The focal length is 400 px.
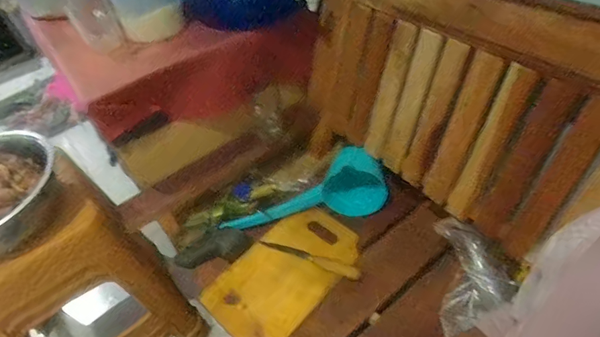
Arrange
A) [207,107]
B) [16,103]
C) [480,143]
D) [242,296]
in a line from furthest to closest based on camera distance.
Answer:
[16,103]
[207,107]
[242,296]
[480,143]

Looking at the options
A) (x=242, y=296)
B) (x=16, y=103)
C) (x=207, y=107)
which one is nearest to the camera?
(x=242, y=296)

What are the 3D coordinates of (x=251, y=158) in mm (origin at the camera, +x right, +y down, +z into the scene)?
(-108, -23, 881)

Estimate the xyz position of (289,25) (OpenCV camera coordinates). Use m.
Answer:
(-0.019, -0.268, 0.742)

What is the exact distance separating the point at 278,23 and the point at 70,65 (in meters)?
0.506

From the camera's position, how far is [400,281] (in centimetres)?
70.5

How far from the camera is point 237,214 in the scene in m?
0.819

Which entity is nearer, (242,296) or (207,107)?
(242,296)

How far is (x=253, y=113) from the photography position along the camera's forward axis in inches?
33.66

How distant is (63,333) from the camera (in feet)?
3.607

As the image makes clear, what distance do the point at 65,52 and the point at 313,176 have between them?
0.622 meters

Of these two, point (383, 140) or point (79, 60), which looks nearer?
point (383, 140)

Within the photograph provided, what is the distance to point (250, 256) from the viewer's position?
0.779 meters

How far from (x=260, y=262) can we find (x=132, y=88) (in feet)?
1.309

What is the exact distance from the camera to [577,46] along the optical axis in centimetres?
45.6

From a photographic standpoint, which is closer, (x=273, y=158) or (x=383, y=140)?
(x=383, y=140)

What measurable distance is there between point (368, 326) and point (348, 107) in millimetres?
418

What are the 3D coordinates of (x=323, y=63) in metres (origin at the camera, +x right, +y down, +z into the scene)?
(0.046, -0.209, 0.789)

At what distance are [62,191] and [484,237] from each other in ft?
2.491

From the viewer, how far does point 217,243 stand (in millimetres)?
794

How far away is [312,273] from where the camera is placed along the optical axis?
0.730 meters

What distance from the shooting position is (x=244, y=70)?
818 millimetres

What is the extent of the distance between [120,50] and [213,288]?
48.7 centimetres
